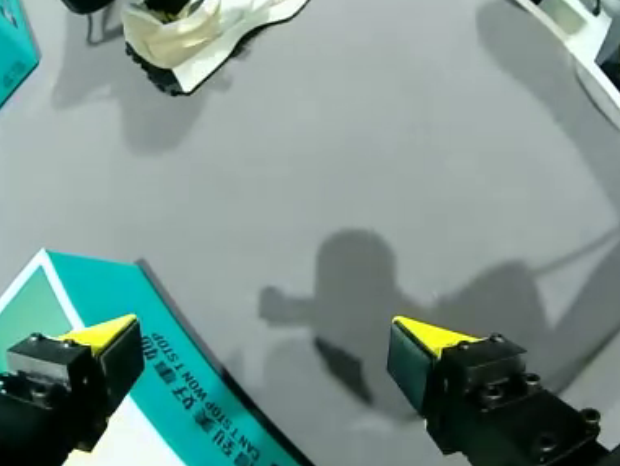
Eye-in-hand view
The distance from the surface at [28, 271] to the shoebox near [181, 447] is 16.2cm.
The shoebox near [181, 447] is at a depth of 17.7cm.
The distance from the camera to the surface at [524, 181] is 32.1cm.
